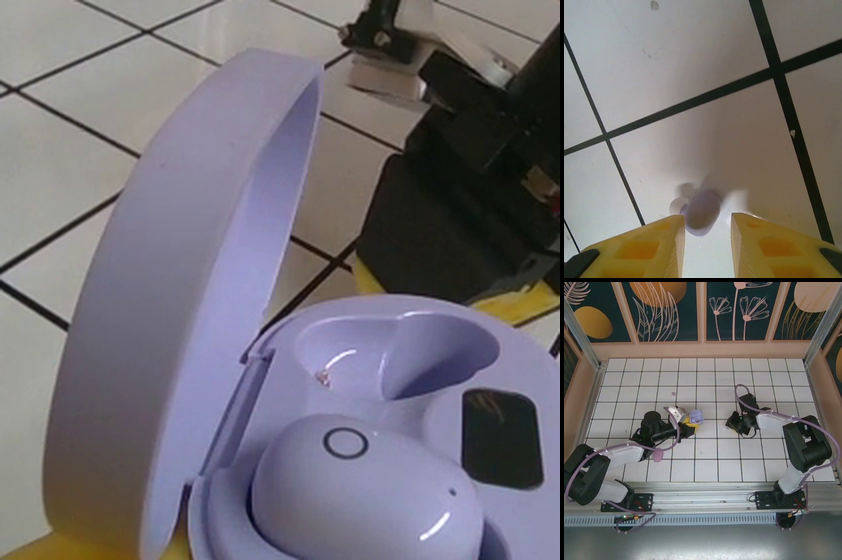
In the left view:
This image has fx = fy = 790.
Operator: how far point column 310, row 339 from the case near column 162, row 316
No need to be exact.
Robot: 5 centimeters
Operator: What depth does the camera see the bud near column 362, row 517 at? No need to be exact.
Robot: 7 centimeters
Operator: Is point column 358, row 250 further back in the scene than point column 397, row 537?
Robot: yes
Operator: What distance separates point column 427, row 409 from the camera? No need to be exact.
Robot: 9 centimeters
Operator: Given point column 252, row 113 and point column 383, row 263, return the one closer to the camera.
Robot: point column 252, row 113
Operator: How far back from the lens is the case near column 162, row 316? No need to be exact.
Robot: 6 centimeters
